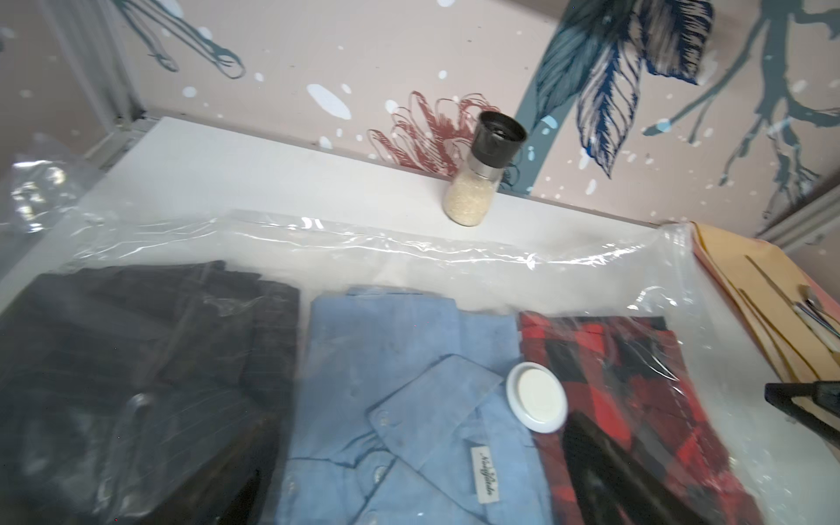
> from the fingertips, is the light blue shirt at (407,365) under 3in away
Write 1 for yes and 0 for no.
0
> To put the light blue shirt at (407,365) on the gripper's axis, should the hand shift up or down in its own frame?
down
